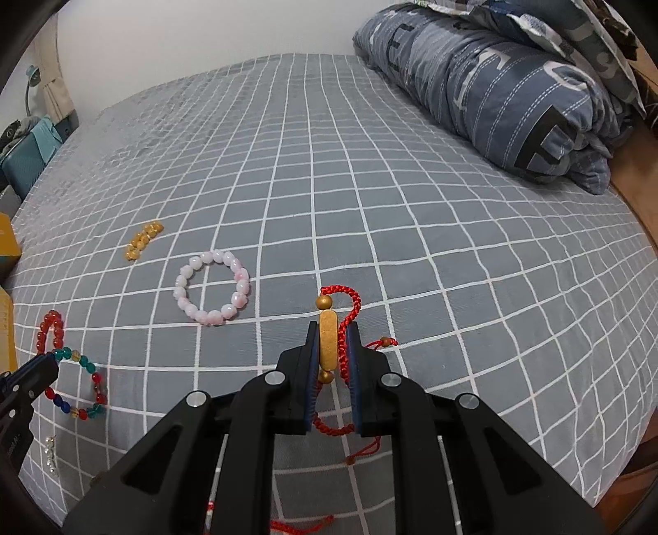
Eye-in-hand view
Q1. Of the spot at [208, 318] and the spot at [149, 189], which has the smaller depth?
A1. spot at [208, 318]

Q2. Of the spot at [238, 190] and the spot at [454, 152], which has the smaller depth?
A2. spot at [238, 190]

Q3. Of the spot at [340, 395] and the spot at [324, 343], which has the smaller depth?
A3. spot at [324, 343]

Q4. How far off is the spot at [334, 325] from whoever took this picture in millimeters? Number only.
A4. 114

